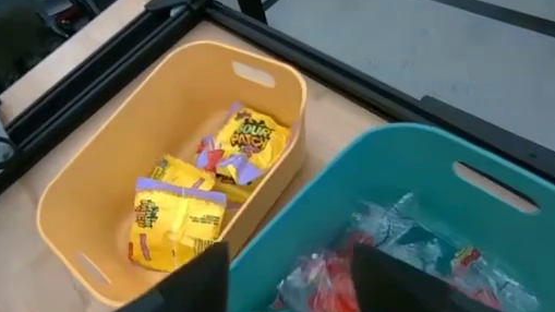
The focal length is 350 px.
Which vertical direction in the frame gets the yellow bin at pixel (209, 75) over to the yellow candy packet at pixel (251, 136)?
Down.
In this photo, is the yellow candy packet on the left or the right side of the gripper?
Left.
